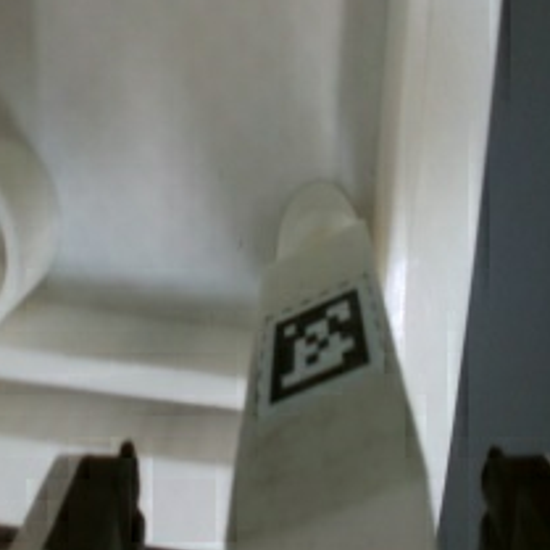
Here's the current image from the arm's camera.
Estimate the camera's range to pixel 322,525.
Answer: Around 63 mm.
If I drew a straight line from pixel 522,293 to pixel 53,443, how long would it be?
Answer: Estimated: 175 mm.
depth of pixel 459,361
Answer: Pixel 459,361 sits about 135 mm away.
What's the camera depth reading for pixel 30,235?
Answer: Close to 142 mm.
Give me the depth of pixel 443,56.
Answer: Depth: 119 mm.
